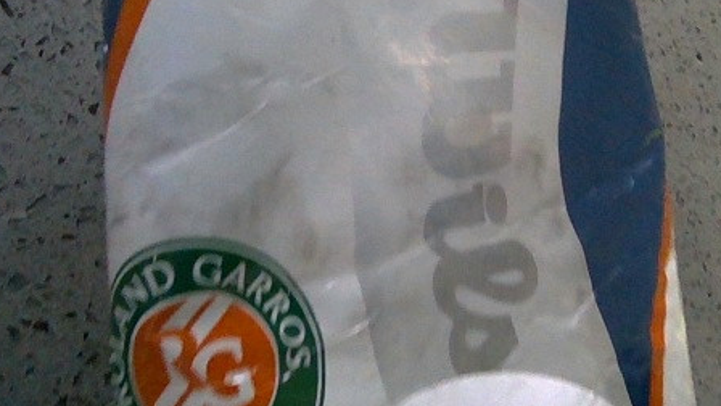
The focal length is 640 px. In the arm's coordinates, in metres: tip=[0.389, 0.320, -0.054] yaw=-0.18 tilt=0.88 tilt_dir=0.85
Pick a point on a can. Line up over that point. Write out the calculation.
Can: pixel (388, 197)
Where the gripper would land: (470, 364)
Error right in the image ~ -0.027 m
Error up in the image ~ 0.019 m
Image right, in the arm's axes = (cos(yaw), sin(yaw)) = (cos(-0.18), sin(-0.18)) = (0.984, -0.179)
Image up, in the arm's axes = (-sin(yaw), cos(yaw)) = (0.179, 0.984)
Move = error right * image right + error up * image up = -0.027 * (0.984, -0.179) + 0.019 * (0.179, 0.984) = (-0.023, 0.024) m
Goal = tip + move = (0.389, 0.320) + (-0.023, 0.024) = (0.366, 0.344) m
Distance to move = sqrt((-0.023)**2 + 0.024**2) = 0.033 m
Lined up before the move (within 0.02 m)? 0.033 >= 0.02, so no
